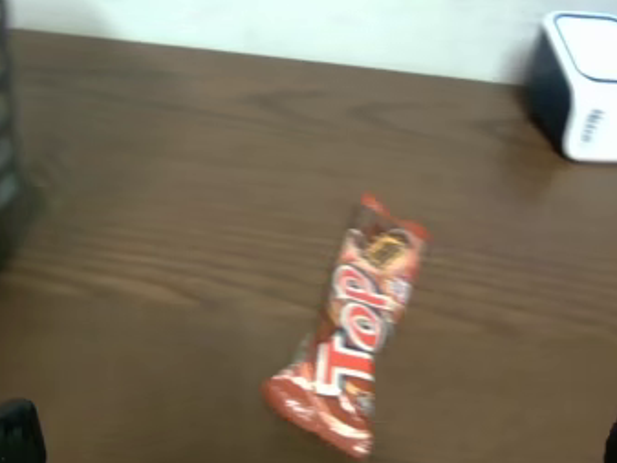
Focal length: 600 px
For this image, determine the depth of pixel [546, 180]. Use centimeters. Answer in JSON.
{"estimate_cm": 46.4}
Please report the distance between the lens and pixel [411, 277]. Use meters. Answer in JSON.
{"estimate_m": 0.355}
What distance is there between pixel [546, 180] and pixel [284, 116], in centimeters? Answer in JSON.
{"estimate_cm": 21.9}
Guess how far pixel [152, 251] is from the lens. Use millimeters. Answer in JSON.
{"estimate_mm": 357}
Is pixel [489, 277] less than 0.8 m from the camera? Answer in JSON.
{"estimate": true}
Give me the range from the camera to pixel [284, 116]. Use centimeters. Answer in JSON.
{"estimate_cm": 50.4}
